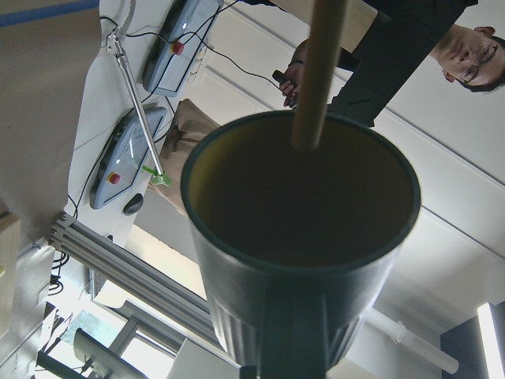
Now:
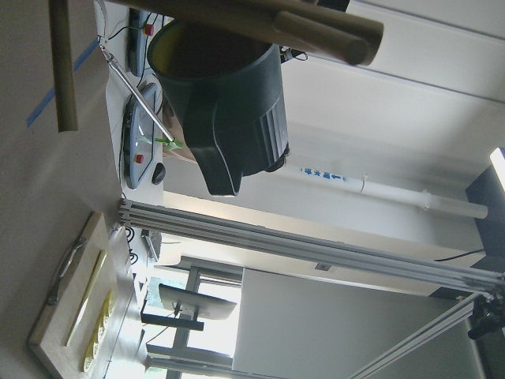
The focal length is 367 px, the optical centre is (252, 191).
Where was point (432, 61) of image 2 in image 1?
[443, 195]
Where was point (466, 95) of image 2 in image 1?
[469, 238]
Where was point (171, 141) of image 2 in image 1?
[159, 175]
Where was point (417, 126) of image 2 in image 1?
[411, 253]
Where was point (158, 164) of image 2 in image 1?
[137, 194]
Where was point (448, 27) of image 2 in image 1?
[468, 169]
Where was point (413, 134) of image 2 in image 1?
[405, 260]
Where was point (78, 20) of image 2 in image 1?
out of view
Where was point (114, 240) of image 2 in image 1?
[30, 259]
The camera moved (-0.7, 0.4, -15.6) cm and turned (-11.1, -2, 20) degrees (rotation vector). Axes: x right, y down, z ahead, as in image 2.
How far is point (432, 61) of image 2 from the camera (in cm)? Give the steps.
In image 1: (443, 195)
Lens distortion: small
Without the rotation = (443, 195) rotated by (11.1, 2, -20) degrees = (443, 52)
Shift in x = 443 − 432 = 11 px
Pixels from centre = 443 − 252 = 191 px
Depth = (focal length × move right − pixels from centre × move ahead) / shift = (367 × (-0.7) − 191 × (-15.6)) / 11 = (-256.9 − (-2979.6)) / 11 = 2722.7 / 11 = 247.5 cm
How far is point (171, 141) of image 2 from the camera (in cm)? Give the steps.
In image 1: (159, 175)
Lens distortion: small
Without the rotation = (159, 175) rotated by (11.1, 2, -20) degrees = (158, 136)
Shift in x = 158 − 171 = -13 px
Pixels from centre = 158 − 252 = -94 px
Depth = (focal length × move right − pixels from centre × move ahead) / shift = (367 × (-0.7) − (-94) × (-15.6)) / (-13) = (-256.9 − 1466.4) / (-13) = -1723.3 / (-13) = 132.6 cm
